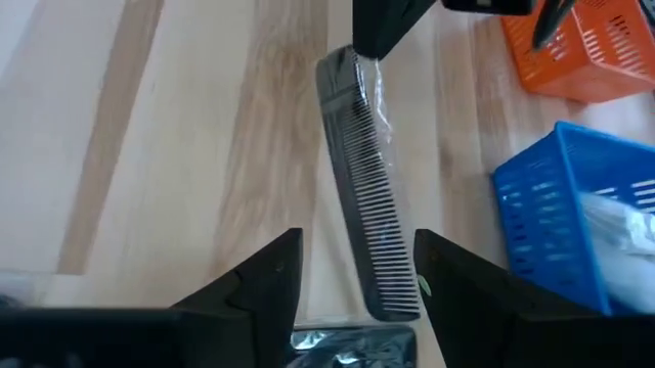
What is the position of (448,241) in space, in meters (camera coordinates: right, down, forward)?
(0.034, 0.016, 0.093)

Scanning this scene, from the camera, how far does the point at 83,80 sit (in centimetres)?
13.8

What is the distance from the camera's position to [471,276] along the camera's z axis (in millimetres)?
72

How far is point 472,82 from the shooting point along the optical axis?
26.4 cm

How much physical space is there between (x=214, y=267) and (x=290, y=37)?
134 millimetres

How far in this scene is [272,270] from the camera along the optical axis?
0.073 meters

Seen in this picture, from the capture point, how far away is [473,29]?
286 millimetres

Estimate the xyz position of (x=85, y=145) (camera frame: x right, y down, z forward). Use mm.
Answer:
(-97, -16, 132)

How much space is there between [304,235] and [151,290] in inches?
2.72

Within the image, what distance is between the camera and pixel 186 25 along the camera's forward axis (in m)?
0.166

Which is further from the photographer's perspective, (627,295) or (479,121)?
(479,121)

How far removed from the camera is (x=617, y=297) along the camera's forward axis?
0.178m

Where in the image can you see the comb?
(372,194)

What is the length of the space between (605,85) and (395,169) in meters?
0.248

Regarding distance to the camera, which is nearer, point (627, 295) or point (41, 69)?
point (41, 69)

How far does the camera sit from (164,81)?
15.3 centimetres

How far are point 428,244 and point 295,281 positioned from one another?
0.126 ft
